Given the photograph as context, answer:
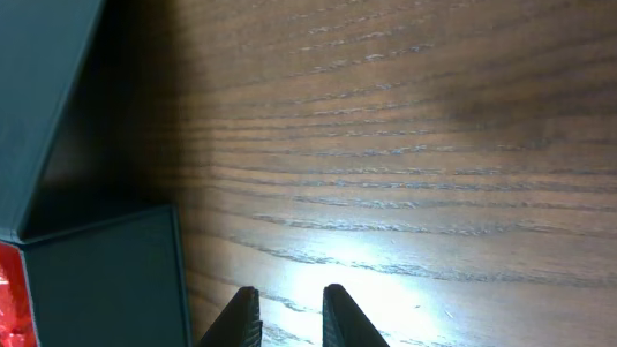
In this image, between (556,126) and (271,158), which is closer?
(556,126)

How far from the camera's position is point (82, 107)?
23.4 centimetres

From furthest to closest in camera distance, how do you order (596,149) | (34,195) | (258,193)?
1. (258,193)
2. (34,195)
3. (596,149)

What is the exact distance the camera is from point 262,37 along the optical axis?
165 mm

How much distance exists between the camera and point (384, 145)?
0.148 meters

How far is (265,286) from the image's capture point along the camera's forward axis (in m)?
0.185

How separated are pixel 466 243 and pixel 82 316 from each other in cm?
16.4

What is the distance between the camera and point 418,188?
0.144m

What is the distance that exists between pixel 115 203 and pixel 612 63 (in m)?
0.225

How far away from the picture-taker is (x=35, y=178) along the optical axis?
0.142 m

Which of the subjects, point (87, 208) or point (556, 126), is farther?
point (87, 208)

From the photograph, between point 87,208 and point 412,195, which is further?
point 87,208

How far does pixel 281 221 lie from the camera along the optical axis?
0.575 ft

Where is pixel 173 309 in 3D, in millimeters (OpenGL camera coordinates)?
(-76, -77, -205)

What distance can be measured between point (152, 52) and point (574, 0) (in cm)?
18.3

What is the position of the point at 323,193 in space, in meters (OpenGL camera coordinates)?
(0.006, -0.008, -0.163)

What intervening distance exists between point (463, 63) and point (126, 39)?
0.581ft

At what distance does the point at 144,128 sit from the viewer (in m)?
0.209

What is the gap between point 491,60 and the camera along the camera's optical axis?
0.417 feet

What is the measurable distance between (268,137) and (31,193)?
3.88 inches

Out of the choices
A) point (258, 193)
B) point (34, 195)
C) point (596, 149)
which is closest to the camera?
point (596, 149)

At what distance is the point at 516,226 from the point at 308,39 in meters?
0.105

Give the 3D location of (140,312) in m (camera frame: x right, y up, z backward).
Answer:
(-0.087, -0.072, -0.186)
